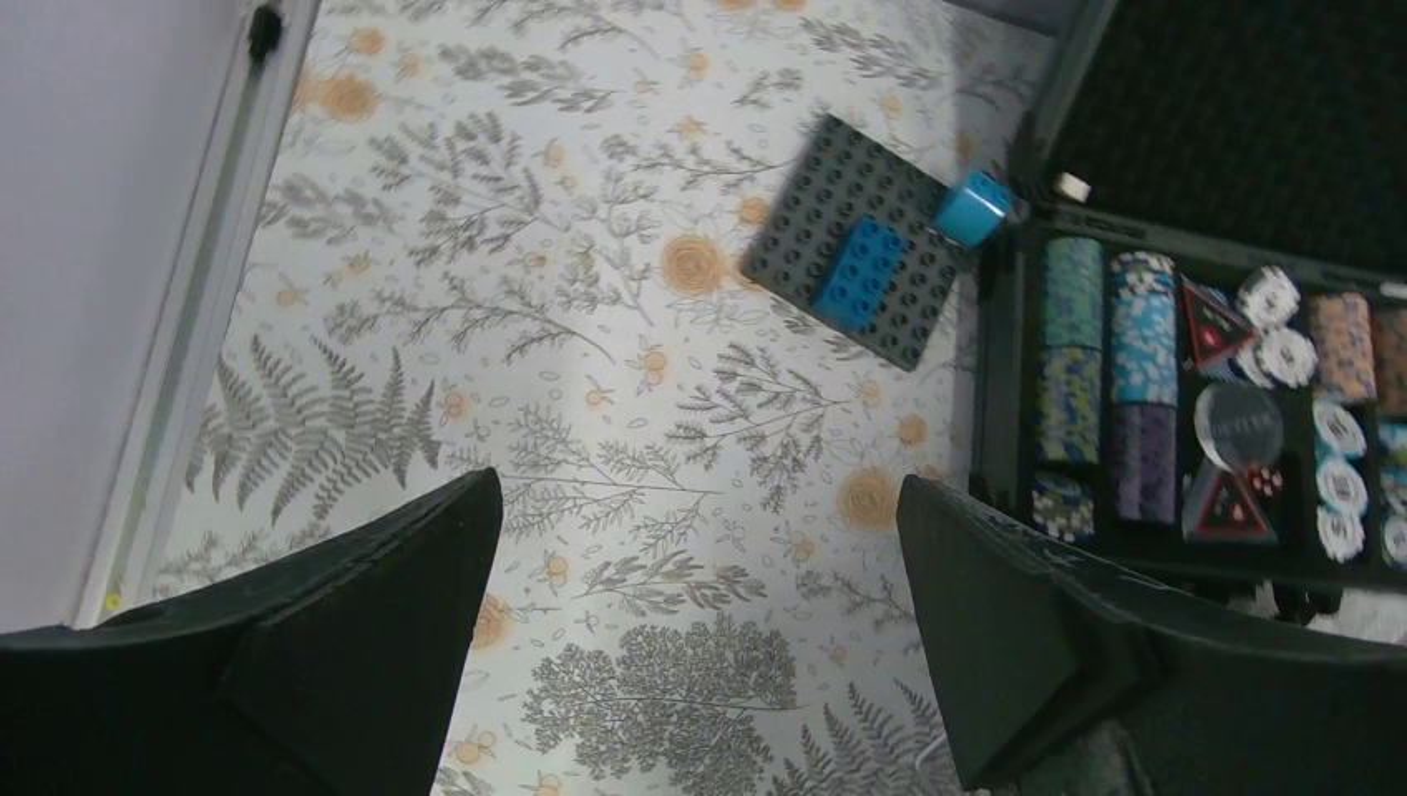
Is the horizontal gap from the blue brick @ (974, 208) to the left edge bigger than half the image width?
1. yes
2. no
1
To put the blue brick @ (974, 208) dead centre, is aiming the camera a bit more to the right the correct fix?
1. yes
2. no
1
